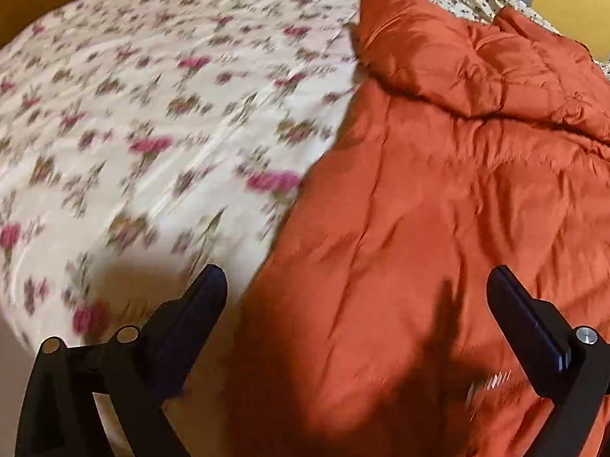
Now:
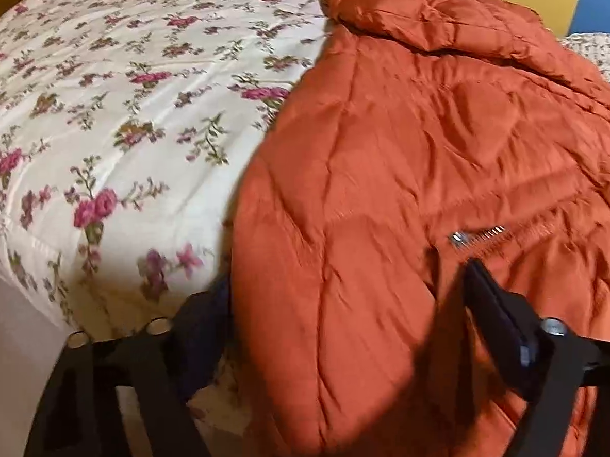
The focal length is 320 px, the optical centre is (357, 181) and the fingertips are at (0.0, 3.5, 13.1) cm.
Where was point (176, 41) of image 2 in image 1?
[183, 92]
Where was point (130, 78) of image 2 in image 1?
[129, 144]
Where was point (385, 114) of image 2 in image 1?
[413, 221]
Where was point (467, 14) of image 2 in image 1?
[515, 63]
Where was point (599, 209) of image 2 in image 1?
out of view
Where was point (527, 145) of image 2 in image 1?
[572, 251]
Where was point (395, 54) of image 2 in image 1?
[431, 124]
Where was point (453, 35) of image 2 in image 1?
[500, 97]
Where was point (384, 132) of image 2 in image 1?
[410, 251]
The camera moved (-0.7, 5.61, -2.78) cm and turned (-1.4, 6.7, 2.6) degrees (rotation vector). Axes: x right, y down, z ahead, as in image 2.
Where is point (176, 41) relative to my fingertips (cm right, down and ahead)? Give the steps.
Match in image 1: (183, 92)
Lens distortion: too large to triangulate
Depth by eye ~ 24.1 cm
Right of the camera ~ -16.8 cm
Down from the camera ~ -13.0 cm
From the fingertips = (right, down, depth) - fingertips = (-16.8, -13.0, 24.1) - (0.0, 3.5, 13.1) = (-16.8, -16.5, 11.0) cm
Between the fingers? no
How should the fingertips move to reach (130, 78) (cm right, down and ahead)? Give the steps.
Match in image 1: (129, 144)
Lens distortion: too large to triangulate
Depth by eye ~ 19.1 cm
Right of the camera ~ -17.5 cm
Down from the camera ~ -8.0 cm
From the fingertips = (right, down, depth) - fingertips = (-17.5, -8.0, 19.1) - (0.0, 3.5, 13.1) = (-17.5, -11.5, 6.0) cm
Between the fingers? no
